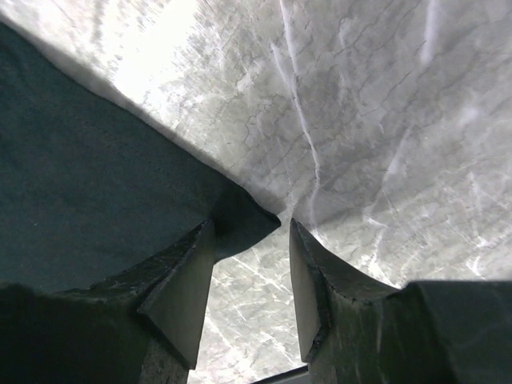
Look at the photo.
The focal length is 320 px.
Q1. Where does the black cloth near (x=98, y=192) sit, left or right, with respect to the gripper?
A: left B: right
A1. A

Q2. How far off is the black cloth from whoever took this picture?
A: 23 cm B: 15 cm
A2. B

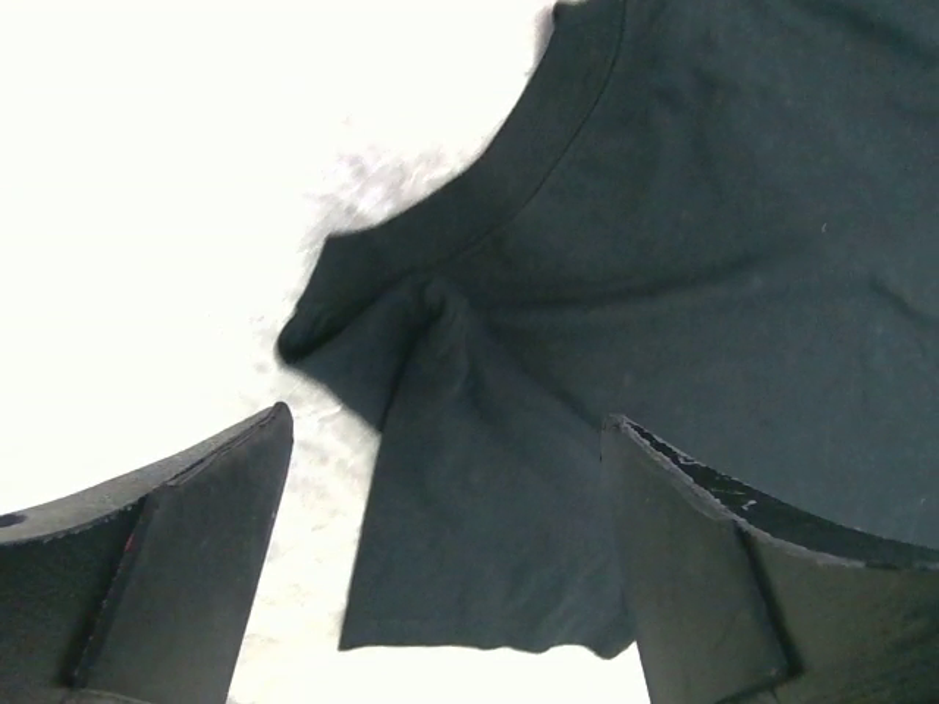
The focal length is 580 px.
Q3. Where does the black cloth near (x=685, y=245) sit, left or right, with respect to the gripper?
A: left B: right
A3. B

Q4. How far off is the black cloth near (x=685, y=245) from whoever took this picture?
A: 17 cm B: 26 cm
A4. B

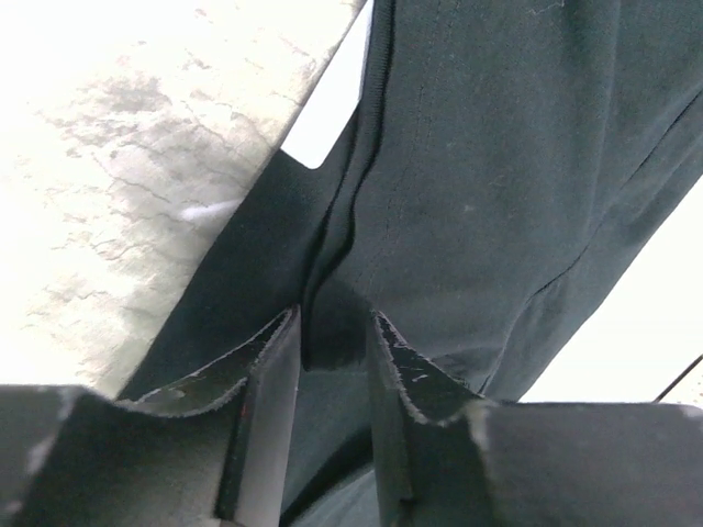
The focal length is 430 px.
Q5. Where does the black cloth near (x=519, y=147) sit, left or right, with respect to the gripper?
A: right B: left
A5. A

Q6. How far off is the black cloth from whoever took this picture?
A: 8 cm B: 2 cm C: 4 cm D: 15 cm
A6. D

